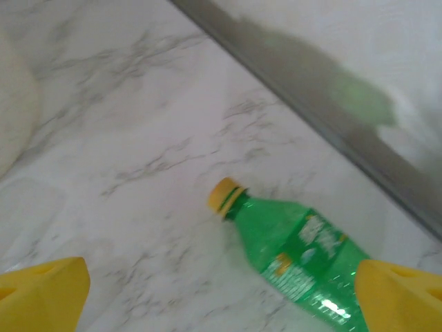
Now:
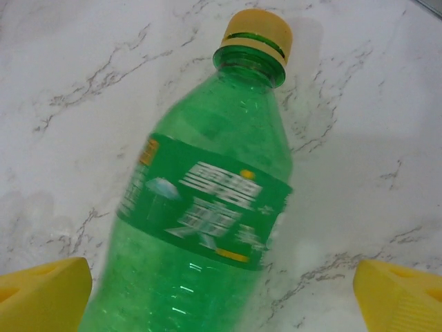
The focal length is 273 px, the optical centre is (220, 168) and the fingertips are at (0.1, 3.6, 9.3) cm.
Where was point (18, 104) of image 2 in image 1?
[90, 175]
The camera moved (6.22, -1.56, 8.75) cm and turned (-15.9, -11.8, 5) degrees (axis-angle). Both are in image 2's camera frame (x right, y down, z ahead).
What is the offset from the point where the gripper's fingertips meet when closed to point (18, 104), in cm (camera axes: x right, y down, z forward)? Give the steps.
In image 1: (90, 175)
Lens distortion: small
With the camera's turn undone = (90, 175) rotated by (15.9, 11.8, -5) degrees = (149, 108)
Parallax in x = 149 - 18 = 131 px
Pixels from centre = 149 - 220 = -71 px
Depth = (focal length * move right - pixels from centre * move ahead) / parallax = (273 * 6.22 - (-71) * 8.75) / 131 = (1698.06 - (-621.25)) / 131 = 2319.31 / 131 = 17.7 cm
Right of the camera: about -13.3 cm
Down from the camera: about -4.2 cm
Offset = (right, down, depth) - fingertips = (-13.3, -4.2, 17.7) - (0.1, 3.6, 9.3) = (-13.4, -7.8, 8.4) cm
Would closing now pinch that exact spot? no
